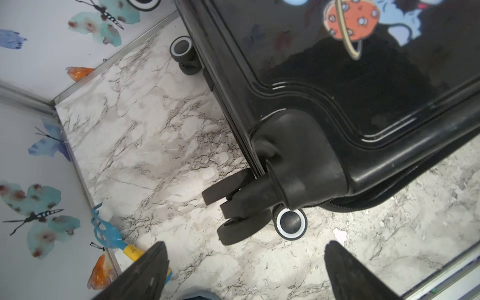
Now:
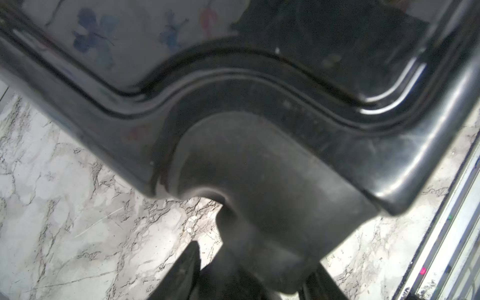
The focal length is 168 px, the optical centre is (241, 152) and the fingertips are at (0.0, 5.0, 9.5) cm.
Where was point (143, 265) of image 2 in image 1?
[174, 196]
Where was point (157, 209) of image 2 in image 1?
[200, 162]
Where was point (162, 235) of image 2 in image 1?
[195, 181]
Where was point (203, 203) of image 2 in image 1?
[233, 173]
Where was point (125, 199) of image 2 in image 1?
[181, 144]
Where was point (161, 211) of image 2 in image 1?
[202, 165]
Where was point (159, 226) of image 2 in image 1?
[196, 174]
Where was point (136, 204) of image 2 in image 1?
[187, 151]
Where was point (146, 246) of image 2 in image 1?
[181, 184]
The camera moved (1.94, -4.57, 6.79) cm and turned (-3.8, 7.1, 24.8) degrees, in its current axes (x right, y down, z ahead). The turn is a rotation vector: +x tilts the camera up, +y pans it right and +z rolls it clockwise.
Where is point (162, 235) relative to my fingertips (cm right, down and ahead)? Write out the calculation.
In image 1: (195, 181)
Lens distortion: small, but non-square pixels can throw off triangulation
Depth by eye: about 26.8 cm
Right of the camera: about -12.7 cm
Down from the camera: about 12.4 cm
From the fingertips = (right, down, depth) - fingertips = (-12.7, 12.4, 26.8) - (0.0, 5.0, 9.5) = (-12.7, 7.4, 17.3) cm
Would the fingertips close on that exact spot? no
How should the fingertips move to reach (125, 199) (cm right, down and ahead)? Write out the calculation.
In image 1: (181, 144)
Lens distortion: small, but non-square pixels can throw off triangulation
Depth by eye: about 27.2 cm
Right of the camera: about -18.9 cm
Down from the camera: about 7.2 cm
From the fingertips = (right, down, depth) - fingertips = (-18.9, 7.2, 27.2) - (0.0, 5.0, 9.5) = (-18.9, 2.2, 17.7) cm
Would the fingertips close on that exact spot? no
